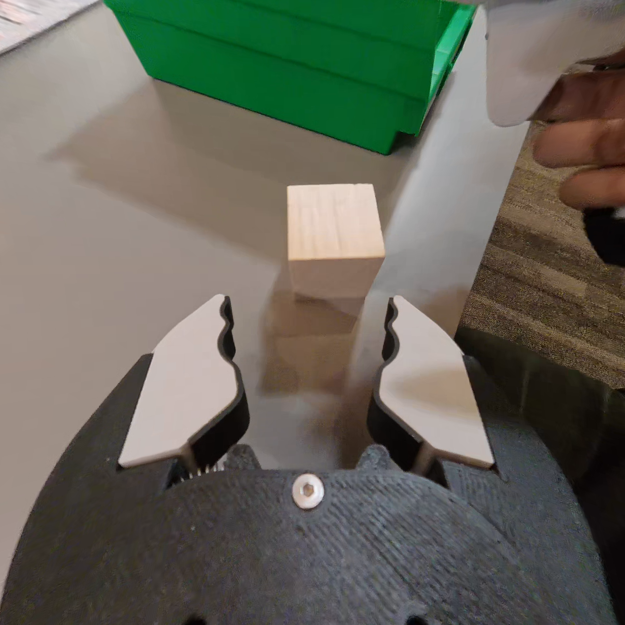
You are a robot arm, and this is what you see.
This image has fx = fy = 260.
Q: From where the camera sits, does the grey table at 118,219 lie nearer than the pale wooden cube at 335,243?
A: no
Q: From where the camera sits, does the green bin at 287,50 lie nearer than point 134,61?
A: yes
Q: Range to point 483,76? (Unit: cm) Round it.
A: 28 centimetres
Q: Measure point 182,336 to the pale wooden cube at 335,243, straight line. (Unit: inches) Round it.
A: 3 inches
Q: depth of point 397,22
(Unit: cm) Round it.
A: 15 centimetres
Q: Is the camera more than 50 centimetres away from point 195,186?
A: no
